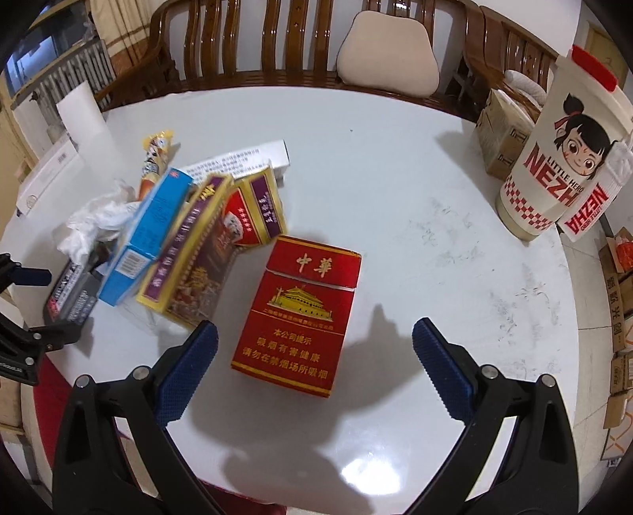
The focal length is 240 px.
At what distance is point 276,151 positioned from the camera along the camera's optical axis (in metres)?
0.151

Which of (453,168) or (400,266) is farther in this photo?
(453,168)

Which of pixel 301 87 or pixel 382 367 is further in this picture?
pixel 301 87

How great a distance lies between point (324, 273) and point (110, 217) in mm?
175

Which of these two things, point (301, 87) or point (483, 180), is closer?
point (483, 180)

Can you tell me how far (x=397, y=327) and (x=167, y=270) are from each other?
5.46 inches

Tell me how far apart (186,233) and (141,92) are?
53.35 inches

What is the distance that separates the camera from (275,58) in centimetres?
85.1

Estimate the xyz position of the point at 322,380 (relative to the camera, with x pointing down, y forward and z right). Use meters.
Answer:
(0.064, 0.112, 0.003)

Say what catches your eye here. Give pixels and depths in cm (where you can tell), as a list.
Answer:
- wooden bench (270, 41)
- cushion (388, 52): 66.6 cm
- purple-gold pack (190, 258): 11.0 cm
- tall Nezha cup (562, 159)
- red cigarette pack (297, 312): 13.1 cm
- blue medicine box (146, 234): 9.4 cm

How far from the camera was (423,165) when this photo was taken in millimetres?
227

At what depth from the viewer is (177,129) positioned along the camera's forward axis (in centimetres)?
26.8

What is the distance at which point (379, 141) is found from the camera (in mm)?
244

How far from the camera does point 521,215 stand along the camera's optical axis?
165mm

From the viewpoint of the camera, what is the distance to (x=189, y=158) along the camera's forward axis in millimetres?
233

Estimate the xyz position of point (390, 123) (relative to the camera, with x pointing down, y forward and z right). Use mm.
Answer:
(-165, 266, 93)

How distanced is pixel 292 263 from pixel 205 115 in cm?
28.7

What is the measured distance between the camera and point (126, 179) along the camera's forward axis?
0.223m
